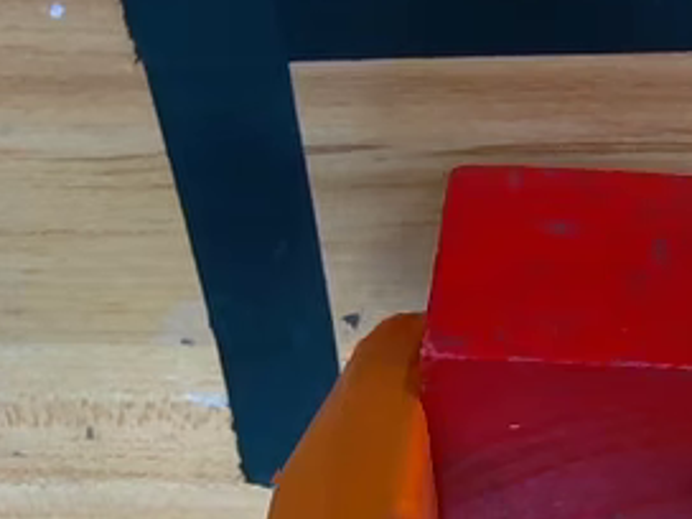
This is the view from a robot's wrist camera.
Query: Compute the depth of the red cube @ column 594, row 382 in camera coordinates.
Result: 11.2 centimetres
Query: Judging by depth only, is the spot at column 428, row 29 nearer to the viewer than the spot at column 293, row 220?
Result: yes
Query: How far away does the black tape rectangle @ column 230, row 156 sit from the point where this was shot?
Result: 15.0 centimetres
Query: what depth is the spot at column 253, row 186 at
Result: 15.2 centimetres
Query: Relative to the camera, is the spot at column 11, row 13 farther off than the spot at column 103, row 499?
Result: no
Query: What depth does the camera see the spot at column 535, row 136 at?
Result: 14.0 centimetres
